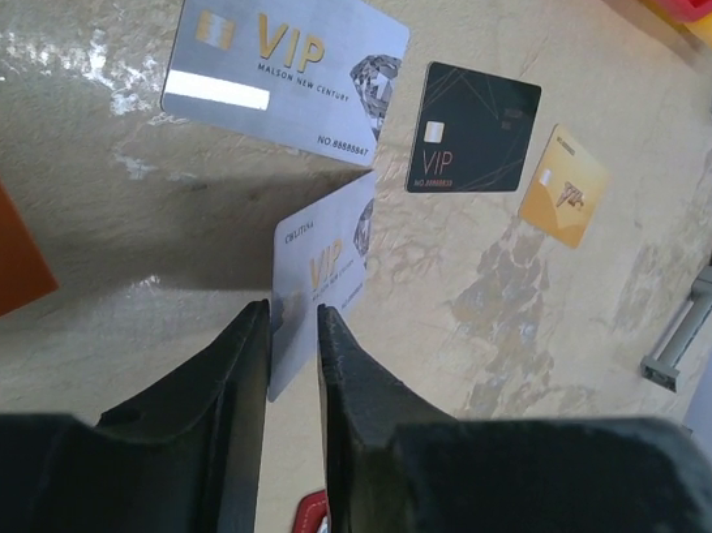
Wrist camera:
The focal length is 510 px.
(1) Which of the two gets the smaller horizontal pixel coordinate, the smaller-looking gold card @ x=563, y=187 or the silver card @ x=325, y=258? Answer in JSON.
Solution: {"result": "the silver card"}
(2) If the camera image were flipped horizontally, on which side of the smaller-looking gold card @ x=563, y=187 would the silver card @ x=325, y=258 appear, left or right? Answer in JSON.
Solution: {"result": "right"}
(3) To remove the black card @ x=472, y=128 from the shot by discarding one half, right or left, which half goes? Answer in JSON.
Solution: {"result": "right"}
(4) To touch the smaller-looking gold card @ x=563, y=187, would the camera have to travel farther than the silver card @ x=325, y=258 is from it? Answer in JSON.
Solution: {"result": "yes"}
